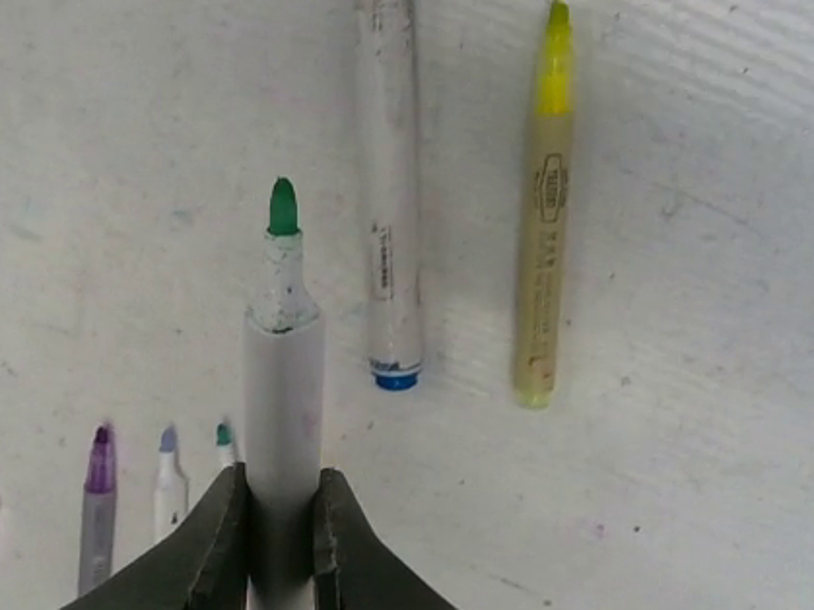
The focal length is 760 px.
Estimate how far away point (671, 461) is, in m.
0.225
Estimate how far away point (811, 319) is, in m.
0.199
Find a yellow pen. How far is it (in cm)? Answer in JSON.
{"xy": [552, 111], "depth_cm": 18.9}
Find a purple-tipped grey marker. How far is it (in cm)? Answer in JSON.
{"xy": [103, 465], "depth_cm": 28.0}
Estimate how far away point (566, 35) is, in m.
0.185
